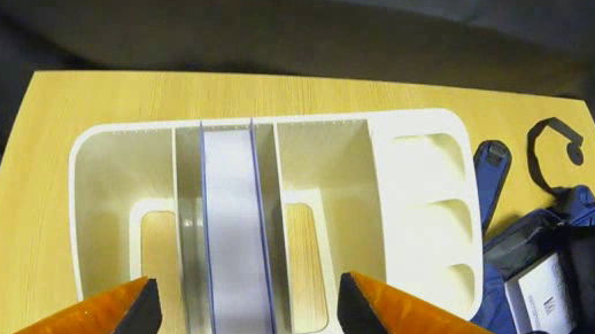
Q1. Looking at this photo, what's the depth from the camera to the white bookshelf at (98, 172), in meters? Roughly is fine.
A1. around 0.26 meters

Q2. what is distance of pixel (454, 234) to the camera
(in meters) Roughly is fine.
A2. around 0.27 meters

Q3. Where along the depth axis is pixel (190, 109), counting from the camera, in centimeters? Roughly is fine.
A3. around 42 centimeters

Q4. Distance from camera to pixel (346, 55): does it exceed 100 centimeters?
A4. no

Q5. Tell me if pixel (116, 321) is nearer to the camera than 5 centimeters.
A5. no

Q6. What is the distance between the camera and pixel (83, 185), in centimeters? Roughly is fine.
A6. around 23 centimeters

